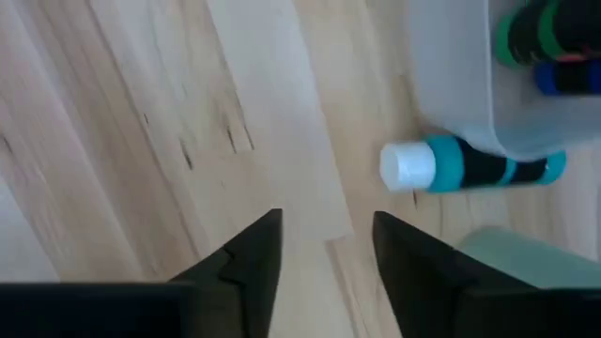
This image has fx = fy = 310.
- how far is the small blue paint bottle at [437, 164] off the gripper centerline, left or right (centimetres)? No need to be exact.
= right by 6
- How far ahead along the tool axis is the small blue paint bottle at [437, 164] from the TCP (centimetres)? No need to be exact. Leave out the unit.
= 6
